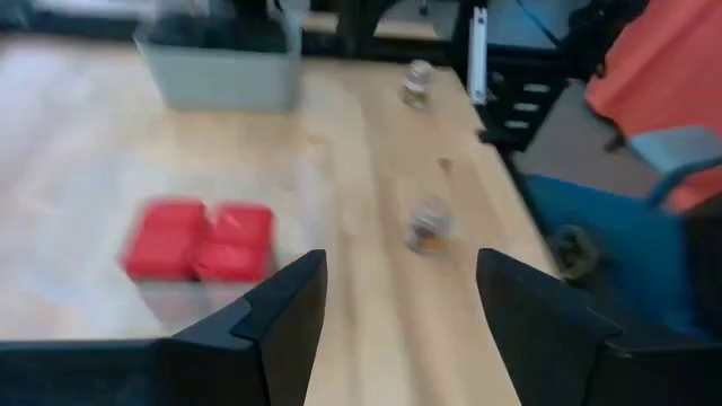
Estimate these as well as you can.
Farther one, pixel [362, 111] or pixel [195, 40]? pixel [362, 111]
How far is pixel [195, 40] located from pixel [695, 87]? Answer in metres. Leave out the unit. 2.056
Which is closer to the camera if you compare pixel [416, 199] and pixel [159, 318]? pixel [159, 318]
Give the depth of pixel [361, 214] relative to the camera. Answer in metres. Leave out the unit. 0.412
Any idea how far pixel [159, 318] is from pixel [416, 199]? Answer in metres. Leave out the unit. 0.289
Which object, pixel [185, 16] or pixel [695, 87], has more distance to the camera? pixel [695, 87]
